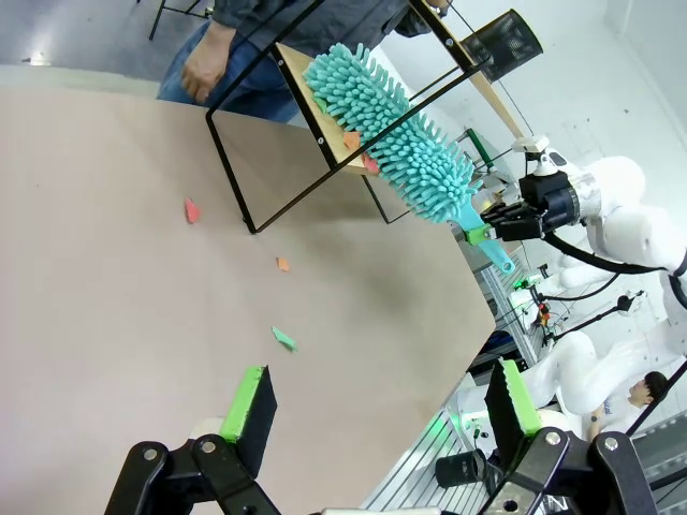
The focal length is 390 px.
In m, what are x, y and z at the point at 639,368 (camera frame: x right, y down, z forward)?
(0.704, 0.250, 0.713)

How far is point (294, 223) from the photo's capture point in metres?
0.59

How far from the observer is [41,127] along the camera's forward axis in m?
0.31

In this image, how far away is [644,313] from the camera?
2.83 metres

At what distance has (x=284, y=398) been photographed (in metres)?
0.42

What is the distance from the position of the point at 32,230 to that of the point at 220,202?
249mm

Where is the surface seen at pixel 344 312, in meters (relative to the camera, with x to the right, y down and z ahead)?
(0.001, 0.074, 0.582)

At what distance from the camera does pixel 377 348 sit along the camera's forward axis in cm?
60.2

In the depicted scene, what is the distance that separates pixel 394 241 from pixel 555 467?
753mm

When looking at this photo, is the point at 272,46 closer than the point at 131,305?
No

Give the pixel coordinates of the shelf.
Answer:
[312,107]

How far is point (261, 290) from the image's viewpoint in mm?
474

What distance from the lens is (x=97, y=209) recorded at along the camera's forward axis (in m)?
0.34

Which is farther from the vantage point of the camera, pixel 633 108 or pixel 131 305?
pixel 633 108

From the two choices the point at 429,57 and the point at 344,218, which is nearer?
the point at 344,218

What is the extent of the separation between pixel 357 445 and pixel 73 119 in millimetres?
534

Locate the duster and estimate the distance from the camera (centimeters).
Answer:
(403, 141), 47.7 centimeters

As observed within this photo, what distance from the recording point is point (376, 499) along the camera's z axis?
0.63 m

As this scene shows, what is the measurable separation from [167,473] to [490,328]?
1083 millimetres
